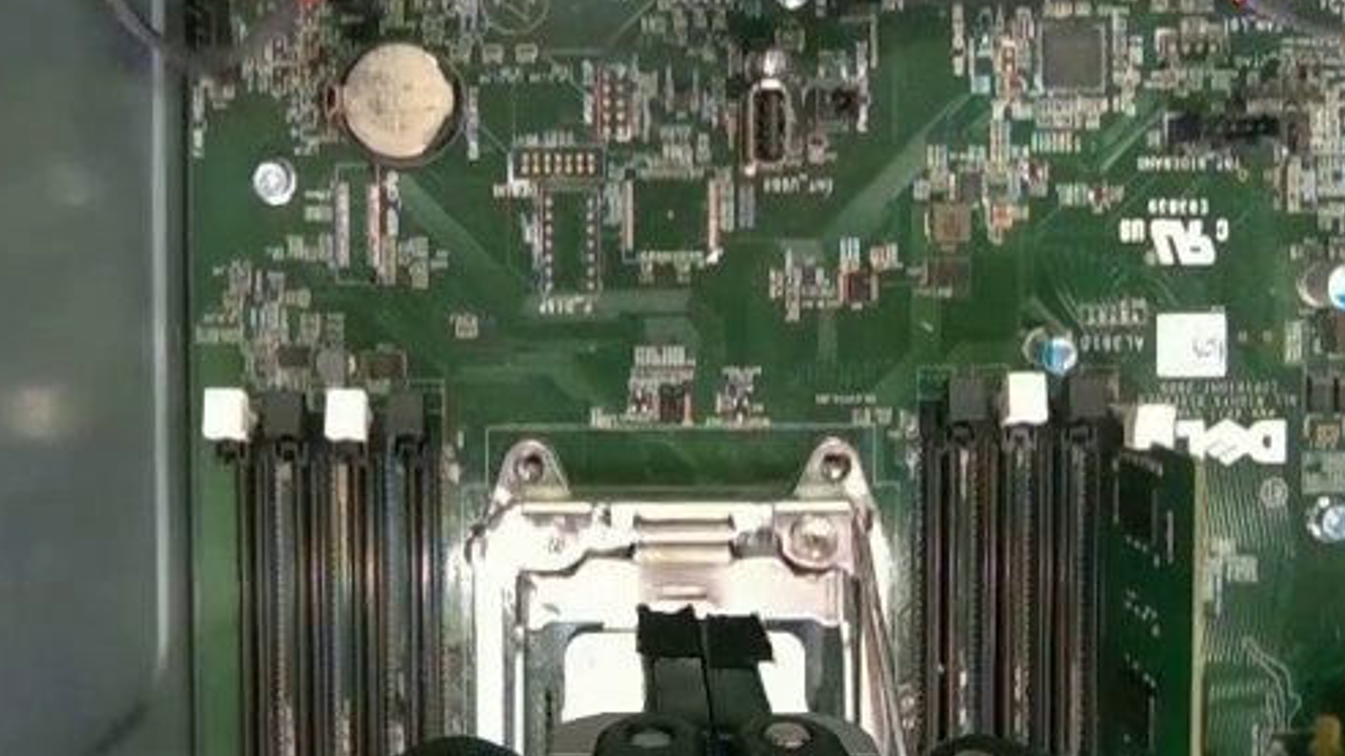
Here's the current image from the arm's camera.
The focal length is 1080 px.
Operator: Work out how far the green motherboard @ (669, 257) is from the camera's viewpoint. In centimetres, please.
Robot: The camera is 20.0 cm from the green motherboard @ (669, 257).
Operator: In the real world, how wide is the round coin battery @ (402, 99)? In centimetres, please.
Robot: I'd put it at 2.1 cm.
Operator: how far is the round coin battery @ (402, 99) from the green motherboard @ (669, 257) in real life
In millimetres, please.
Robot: Close to 56 mm.
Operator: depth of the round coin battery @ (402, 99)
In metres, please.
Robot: 0.193 m.
